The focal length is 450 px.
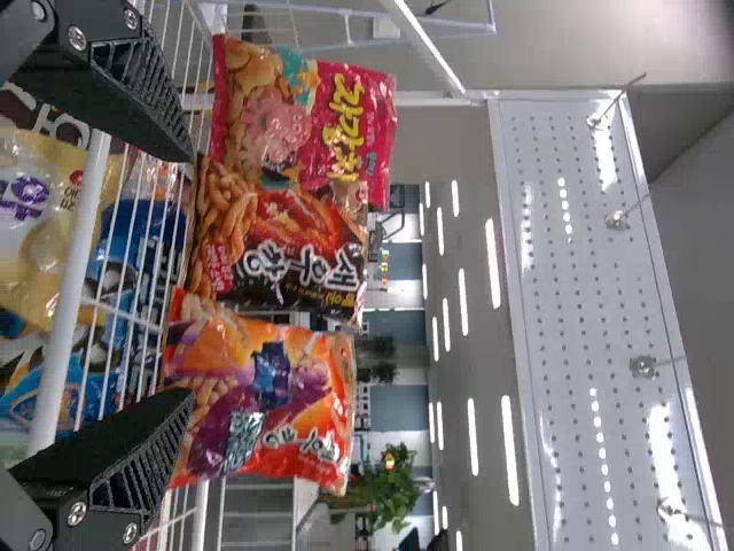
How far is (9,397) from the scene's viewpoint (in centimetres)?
40.2

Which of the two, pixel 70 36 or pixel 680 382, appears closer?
pixel 70 36

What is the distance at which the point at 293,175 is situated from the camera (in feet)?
1.750

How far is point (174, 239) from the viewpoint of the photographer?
1.639 ft

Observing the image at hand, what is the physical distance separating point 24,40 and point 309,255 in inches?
15.44

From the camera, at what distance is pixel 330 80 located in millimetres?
542

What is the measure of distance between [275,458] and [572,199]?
457mm

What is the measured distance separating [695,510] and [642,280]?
0.247m

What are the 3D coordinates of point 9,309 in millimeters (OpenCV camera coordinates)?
(-314, 32, 388)

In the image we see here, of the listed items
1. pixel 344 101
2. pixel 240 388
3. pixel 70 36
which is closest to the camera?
pixel 70 36

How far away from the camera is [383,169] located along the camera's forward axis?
0.592 m

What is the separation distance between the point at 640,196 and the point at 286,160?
441mm

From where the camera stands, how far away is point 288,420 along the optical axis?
416 millimetres

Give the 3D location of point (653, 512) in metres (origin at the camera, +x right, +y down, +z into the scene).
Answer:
(0.289, 0.247, 0.460)

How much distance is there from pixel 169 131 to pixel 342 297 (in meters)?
0.366

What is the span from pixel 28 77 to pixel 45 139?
16.52 inches

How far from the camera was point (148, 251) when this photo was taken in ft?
1.597

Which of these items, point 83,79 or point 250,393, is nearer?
point 83,79

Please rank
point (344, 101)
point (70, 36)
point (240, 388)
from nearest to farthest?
1. point (70, 36)
2. point (240, 388)
3. point (344, 101)

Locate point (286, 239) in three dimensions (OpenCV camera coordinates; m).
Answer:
(-0.089, -0.035, 0.469)

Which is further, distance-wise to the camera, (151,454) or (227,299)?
(227,299)

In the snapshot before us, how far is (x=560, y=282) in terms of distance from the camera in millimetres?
534

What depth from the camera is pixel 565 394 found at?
1.627 feet
